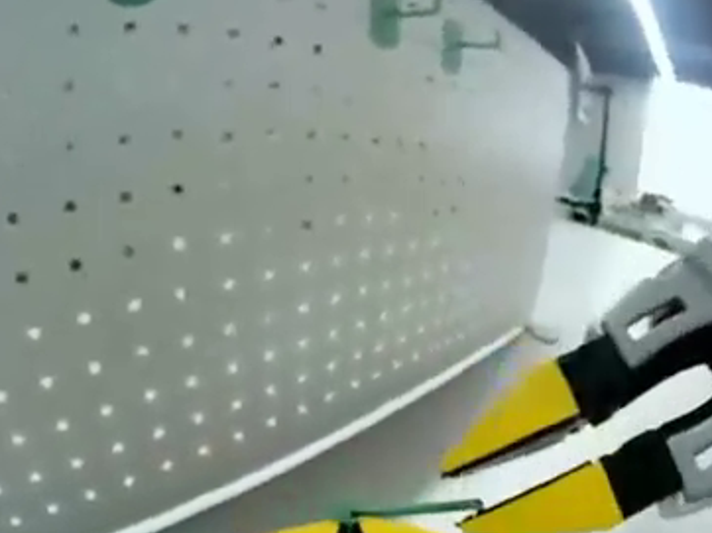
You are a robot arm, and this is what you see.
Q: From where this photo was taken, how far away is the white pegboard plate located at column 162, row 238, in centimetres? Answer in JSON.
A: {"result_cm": 18.1}
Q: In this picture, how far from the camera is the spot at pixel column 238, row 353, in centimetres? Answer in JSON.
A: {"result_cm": 22.9}
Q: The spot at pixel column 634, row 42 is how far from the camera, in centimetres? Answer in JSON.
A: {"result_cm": 316.3}
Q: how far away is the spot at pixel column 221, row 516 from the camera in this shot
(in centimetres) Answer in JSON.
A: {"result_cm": 22.9}
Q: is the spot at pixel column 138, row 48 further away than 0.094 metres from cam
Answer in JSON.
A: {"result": true}
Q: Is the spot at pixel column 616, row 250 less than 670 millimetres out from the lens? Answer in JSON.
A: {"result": false}
